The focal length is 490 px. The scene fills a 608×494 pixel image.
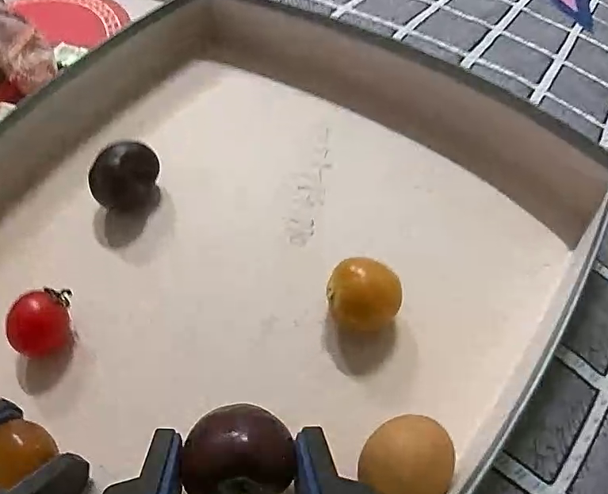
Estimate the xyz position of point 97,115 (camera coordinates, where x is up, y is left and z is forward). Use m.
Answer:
(0.064, 0.093, 0.207)

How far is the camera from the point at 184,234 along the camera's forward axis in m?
0.168

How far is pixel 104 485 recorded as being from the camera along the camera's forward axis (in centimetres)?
12.0

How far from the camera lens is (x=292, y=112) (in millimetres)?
202

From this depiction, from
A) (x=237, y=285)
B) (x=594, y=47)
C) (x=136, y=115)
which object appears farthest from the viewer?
(x=594, y=47)

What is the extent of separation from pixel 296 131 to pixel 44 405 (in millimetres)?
139

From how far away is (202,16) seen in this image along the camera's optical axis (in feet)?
0.729

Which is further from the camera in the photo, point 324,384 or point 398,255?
point 398,255

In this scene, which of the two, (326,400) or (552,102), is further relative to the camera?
(552,102)

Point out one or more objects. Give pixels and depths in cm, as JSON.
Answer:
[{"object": "yellow tomato", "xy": [363, 294], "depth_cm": 13.3}, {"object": "dark purple tomato", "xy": [238, 461], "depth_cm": 10.0}, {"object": "black tomato", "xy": [124, 172], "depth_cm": 16.1}]

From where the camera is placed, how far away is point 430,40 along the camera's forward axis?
237 millimetres

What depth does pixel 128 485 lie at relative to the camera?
0.279ft

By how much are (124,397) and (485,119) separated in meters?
0.160

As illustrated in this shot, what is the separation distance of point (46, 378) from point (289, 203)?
0.103m

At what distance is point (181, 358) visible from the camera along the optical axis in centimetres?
14.2

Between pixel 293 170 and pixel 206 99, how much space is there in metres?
0.061

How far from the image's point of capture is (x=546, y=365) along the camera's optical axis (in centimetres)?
10.9

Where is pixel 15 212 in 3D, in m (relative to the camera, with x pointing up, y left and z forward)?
(0.019, 0.121, 0.181)
